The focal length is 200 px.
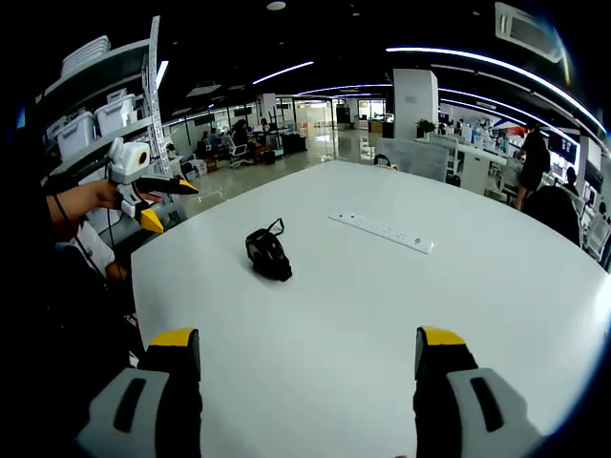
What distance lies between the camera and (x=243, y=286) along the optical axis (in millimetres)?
379

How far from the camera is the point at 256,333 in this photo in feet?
0.95

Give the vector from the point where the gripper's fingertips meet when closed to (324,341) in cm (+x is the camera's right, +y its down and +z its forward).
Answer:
(1.9, 9.7, 14.6)

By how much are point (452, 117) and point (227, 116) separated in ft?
23.05

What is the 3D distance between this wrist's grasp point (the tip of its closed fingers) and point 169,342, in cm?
9.2

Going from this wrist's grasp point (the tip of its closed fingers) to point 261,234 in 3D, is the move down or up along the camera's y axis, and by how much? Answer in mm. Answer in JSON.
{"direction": "up", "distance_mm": 63}

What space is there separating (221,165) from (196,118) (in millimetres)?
2026

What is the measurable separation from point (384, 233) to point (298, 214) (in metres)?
0.26

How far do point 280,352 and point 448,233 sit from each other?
1.659 feet

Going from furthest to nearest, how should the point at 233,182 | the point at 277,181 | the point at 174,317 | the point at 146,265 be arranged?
the point at 233,182, the point at 277,181, the point at 146,265, the point at 174,317

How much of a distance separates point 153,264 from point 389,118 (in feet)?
20.05

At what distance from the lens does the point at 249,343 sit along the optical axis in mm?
273

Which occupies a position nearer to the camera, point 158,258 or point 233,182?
point 158,258

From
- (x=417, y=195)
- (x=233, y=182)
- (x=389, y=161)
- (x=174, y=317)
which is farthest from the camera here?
(x=233, y=182)

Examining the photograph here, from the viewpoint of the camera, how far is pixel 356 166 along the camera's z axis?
1.04 meters

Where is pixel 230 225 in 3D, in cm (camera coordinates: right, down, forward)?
(-24.6, -2.9, 59.8)

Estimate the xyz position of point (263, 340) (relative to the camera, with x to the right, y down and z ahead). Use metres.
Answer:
(-0.072, 0.164, 0.279)

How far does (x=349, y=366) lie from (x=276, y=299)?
0.18m

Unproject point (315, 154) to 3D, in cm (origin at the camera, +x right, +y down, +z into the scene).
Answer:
(15.9, -198.9, 467.9)

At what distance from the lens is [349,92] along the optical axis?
15.928 ft

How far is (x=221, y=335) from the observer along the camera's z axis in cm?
28.5

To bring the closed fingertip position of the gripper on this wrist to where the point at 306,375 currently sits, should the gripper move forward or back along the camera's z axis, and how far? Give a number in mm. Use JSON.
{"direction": "forward", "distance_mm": 101}

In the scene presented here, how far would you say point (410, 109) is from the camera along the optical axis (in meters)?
3.86

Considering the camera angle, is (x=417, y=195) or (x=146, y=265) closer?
(x=146, y=265)

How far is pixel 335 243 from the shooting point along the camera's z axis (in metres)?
0.47

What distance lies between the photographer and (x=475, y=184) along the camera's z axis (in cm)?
207.5

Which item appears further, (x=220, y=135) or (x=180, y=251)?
(x=220, y=135)
